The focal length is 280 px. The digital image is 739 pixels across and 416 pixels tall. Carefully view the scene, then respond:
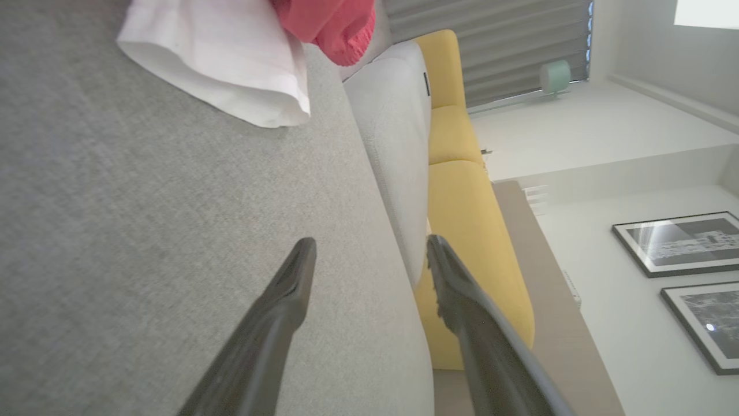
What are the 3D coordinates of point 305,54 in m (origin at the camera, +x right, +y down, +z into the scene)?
(-0.061, -0.158, 0.265)

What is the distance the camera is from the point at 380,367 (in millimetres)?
319

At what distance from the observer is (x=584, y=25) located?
289.5cm

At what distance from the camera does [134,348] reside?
0.351 feet

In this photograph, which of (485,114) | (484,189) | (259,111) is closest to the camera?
(259,111)

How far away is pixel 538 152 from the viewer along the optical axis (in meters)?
2.139

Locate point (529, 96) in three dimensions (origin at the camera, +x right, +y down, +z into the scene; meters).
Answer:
(1.850, -1.435, 3.217)

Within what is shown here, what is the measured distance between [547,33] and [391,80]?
3124 millimetres

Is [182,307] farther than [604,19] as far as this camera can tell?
No

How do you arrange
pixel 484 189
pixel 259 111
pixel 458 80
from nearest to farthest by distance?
1. pixel 259 111
2. pixel 484 189
3. pixel 458 80

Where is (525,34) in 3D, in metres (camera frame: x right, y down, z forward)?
(1.725, -2.059, 3.043)

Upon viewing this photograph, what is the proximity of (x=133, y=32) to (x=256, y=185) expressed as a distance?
89mm

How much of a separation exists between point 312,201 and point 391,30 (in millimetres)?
3751

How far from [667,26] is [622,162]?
1.655 m

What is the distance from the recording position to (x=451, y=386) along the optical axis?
978mm

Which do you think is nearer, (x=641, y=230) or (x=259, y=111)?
(x=259, y=111)

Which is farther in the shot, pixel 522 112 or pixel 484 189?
pixel 522 112

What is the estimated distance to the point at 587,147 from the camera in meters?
2.001

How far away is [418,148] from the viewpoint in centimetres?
103.3

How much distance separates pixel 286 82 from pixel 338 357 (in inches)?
8.35

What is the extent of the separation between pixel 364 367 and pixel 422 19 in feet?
12.433

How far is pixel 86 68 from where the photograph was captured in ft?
0.322

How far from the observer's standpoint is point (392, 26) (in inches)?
126.86
